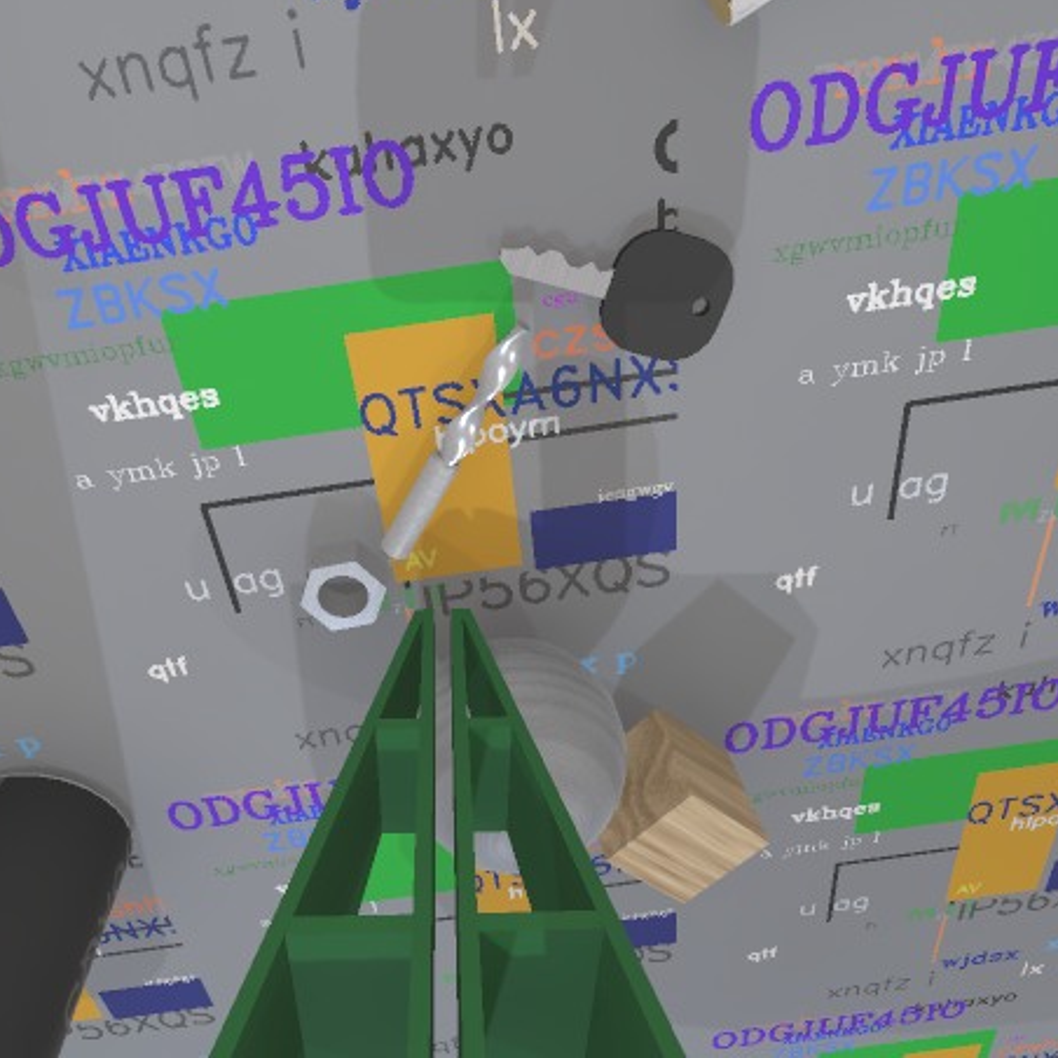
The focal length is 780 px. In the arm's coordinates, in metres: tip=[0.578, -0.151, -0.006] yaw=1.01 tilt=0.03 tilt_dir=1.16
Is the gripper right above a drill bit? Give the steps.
Drill bit: pixel (455, 445)
Spot straight below the gripper: (434, 501)
Offset right in the image ≈ 0.005 m
Offset up in the image ≈ 0.014 m
Image right, in the arm's axes = (cos(yaw), sin(yaw)) = (cos(1.01), sin(1.01)) = (0.532, 0.847)
Image up, in the arm's axes = (-sin(yaw), cos(yaw)) = (-0.847, 0.532)
Move = offset right × image right + offset up × image up = 0.005 × (0.532, 0.847) + 0.014 × (-0.847, 0.532) = (-0.009, 0.012) m
Goal = tip + move = (0.578, -0.151) + (-0.009, 0.012) = (0.569, -0.139) m
Length of the move = √((-0.009)² + 0.012²) = 0.015 m
Lined up (within 0.02 m)? 0.015 < 0.02, so yes
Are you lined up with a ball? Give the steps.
Ball: pixel (562, 738)
Spot straight below the gripper: (434, 501)
Offset right in the image ≈ 0.027 m
Offset up in the image ≈ -0.040 m
Image right, in the arm's axes = (cos(yaw), sin(yaw)) = (cos(1.01), sin(1.01)) = (0.532, 0.847)
Image up, in the arm's axes = (-sin(yaw), cos(yaw)) = (-0.847, 0.532)
Move = offset right × image right + offset up × image up = 0.027 × (0.532, 0.847) + (-0.040) × (-0.847, 0.532) = (0.048, 0.002) m
Goal = tip + move = (0.578, -0.151) + (0.048, 0.002) = (0.626, -0.149) m
Length of the move = √(0.048² + 0.002²) = 0.048 m
Lined up (within 0.02 m)? 0.048 ≥ 0.02, so no
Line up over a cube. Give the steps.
Cube: pixel (679, 811)
Spot straight below the gripper: (434, 501)
Offset right in the image ≈ 0.064 m
Offset up in the image ≈ -0.081 m
Image right, in the arm's axes = (cos(yaw), sin(yaw)) = (cos(1.01), sin(1.01)) = (0.532, 0.847)
Image up, in the arm's axes = (-sin(yaw), cos(yaw)) = (-0.847, 0.532)
Move = offset right × image right + offset up × image up = 0.064 × (0.532, 0.847) + (-0.081) × (-0.847, 0.532) = (0.103, 0.011) m
Goal = tip + move = (0.578, -0.151) + (0.103, 0.011) = (0.681, -0.140) m
Length of the move = √(0.103² + 0.011²) = 0.104 m
Lined up already (within 0.02 m)? 0.104 ≥ 0.02, so no
